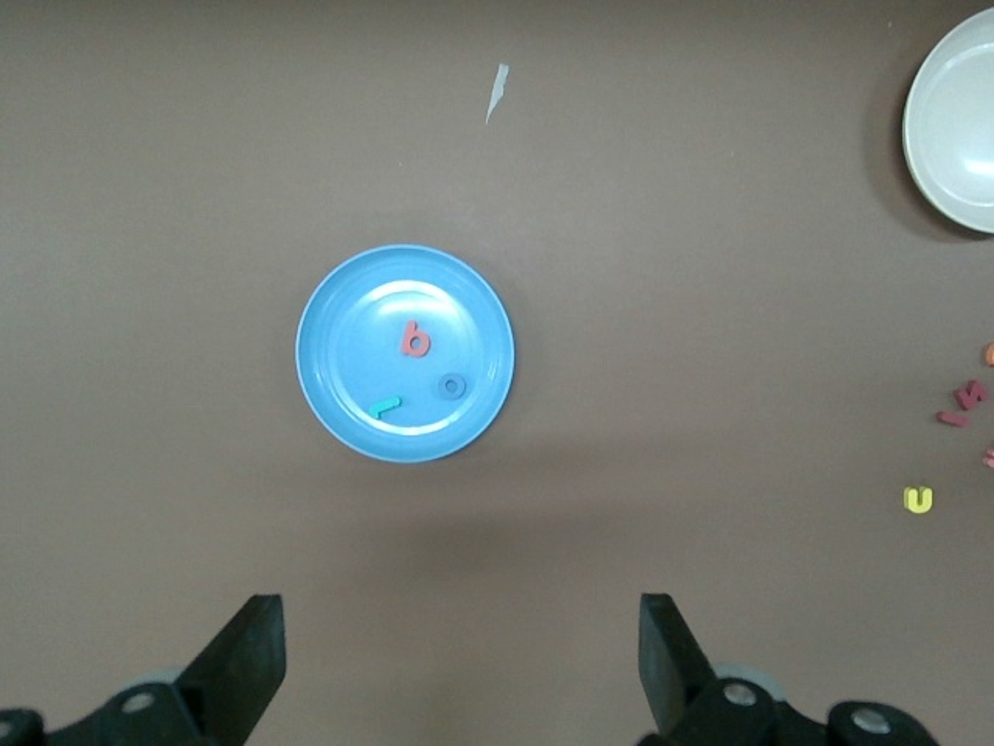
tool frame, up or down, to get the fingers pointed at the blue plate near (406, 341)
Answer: up
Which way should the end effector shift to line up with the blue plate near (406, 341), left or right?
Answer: left
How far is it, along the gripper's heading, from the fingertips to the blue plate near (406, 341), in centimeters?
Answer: 40.3
